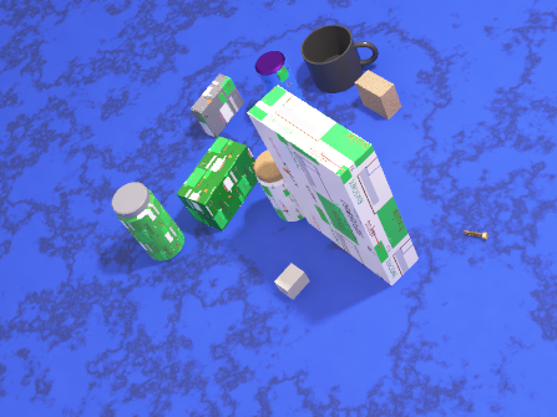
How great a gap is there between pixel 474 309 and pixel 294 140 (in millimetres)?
353

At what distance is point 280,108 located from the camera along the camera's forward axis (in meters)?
1.209

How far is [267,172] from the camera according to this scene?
1.363 meters

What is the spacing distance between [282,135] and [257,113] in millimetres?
59

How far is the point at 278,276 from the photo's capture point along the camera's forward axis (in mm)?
1366

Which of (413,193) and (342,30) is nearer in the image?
(413,193)

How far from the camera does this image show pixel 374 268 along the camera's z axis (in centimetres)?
132.5

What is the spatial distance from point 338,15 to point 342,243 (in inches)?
20.75

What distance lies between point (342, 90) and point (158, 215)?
40.1 cm

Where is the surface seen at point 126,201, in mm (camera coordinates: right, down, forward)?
(-235, -12, 1399)

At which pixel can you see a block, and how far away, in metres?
(292, 281), 1.353 metres

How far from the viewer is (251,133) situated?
159.4 cm

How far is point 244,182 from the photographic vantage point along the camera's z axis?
1496 millimetres

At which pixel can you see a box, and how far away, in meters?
(335,182), 1.145 meters

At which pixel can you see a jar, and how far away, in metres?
(147, 220), 1.406 metres

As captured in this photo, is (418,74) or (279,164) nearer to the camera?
(279,164)

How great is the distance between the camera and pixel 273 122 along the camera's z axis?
1.199m

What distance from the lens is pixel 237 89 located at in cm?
167.0

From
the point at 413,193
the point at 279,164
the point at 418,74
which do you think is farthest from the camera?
the point at 418,74

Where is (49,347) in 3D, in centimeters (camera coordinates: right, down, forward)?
(-37.4, 22.8, 147.3)

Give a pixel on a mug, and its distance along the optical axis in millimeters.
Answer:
[330,47], 1613 millimeters
